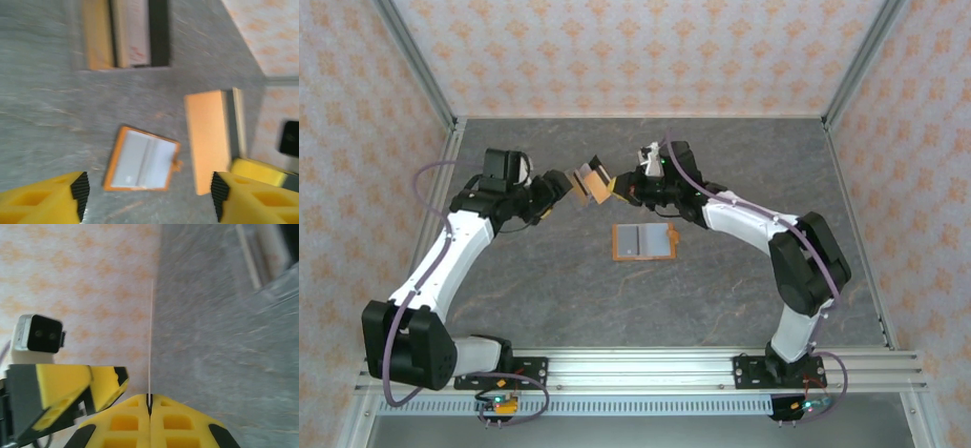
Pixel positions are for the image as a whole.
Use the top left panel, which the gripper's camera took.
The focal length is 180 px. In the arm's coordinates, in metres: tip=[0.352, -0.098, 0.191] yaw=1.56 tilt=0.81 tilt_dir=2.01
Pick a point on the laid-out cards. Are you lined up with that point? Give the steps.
Laid-out cards: pixel (123, 32)
Where the gripper would land, going straight down: (49, 127)
Error right in the image: about 0.078 m
Error up in the image: about 0.115 m
Image right, in the arm's axes = (cos(yaw), sin(yaw)) = (cos(1.56), sin(1.56)) = (0.011, 1.000)
Image up, in the arm's axes = (-sin(yaw), cos(yaw)) = (-1.000, 0.011)
Move = error right * image right + error up * image up = 0.078 * (0.011, 1.000) + 0.115 * (-1.000, 0.011) = (-0.114, 0.079) m
Goal = tip + move = (0.352, -0.098) + (-0.114, 0.079) = (0.238, -0.019) m
Length of the move = sqrt((-0.114)^2 + 0.079^2) = 0.139 m
Lined up (within 0.02 m)? 0.139 >= 0.02, so no
